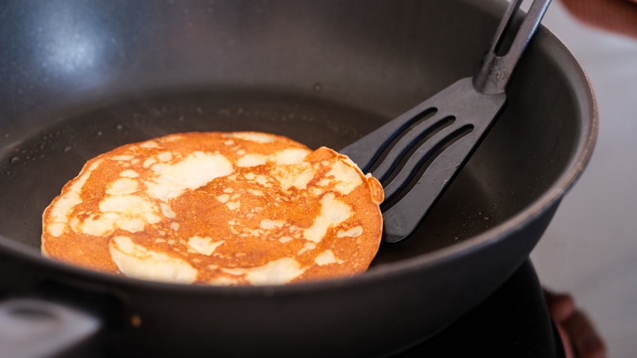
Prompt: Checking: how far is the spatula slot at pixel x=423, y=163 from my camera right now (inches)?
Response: It's about 18.6 in away.

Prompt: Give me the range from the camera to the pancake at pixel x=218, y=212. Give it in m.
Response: Somewhere near 0.451 m.

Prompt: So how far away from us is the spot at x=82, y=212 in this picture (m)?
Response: That's 0.445 m.

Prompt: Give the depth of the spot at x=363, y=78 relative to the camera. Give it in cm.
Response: About 55.7 cm.

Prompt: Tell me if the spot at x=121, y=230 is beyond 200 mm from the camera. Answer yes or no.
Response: Yes.

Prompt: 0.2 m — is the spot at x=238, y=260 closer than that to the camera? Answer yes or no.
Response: No.

